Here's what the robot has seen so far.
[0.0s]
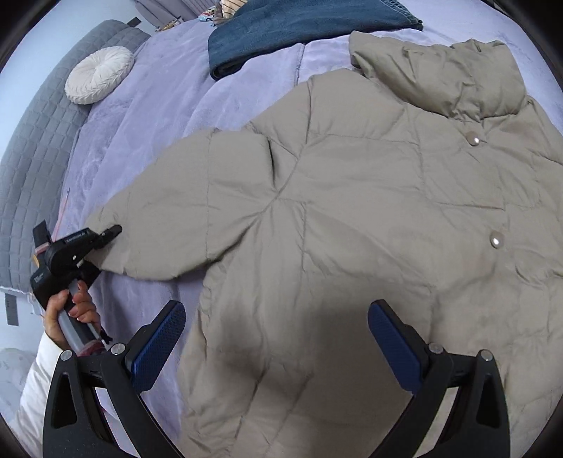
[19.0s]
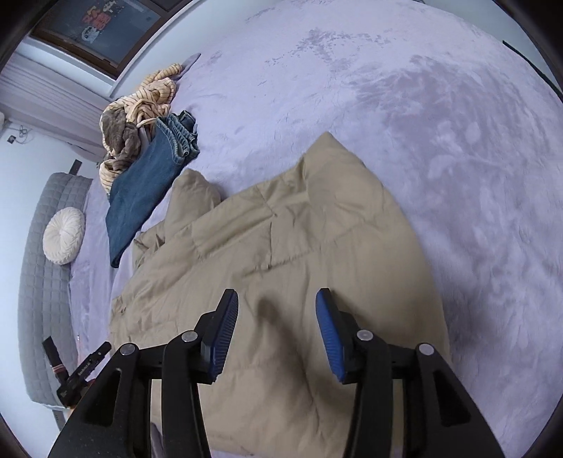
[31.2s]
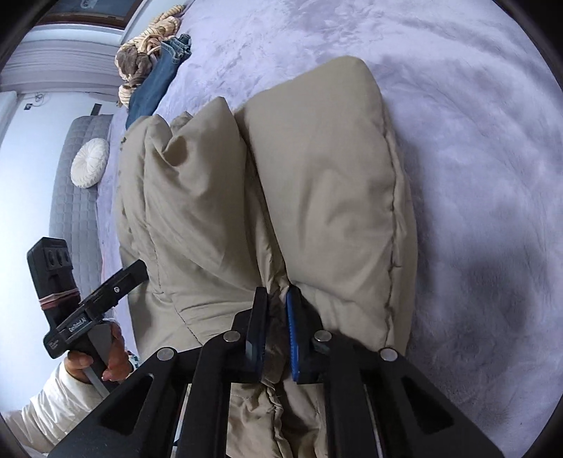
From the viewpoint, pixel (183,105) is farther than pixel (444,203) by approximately 23.3 centimeters.
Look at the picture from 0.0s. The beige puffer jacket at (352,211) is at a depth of 16.6 centimeters.
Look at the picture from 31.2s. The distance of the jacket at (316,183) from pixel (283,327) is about 7.8 centimeters.
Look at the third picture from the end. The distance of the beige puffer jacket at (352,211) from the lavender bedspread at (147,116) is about 46.6 centimeters.
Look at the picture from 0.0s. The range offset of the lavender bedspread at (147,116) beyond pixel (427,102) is 20.9 centimeters.
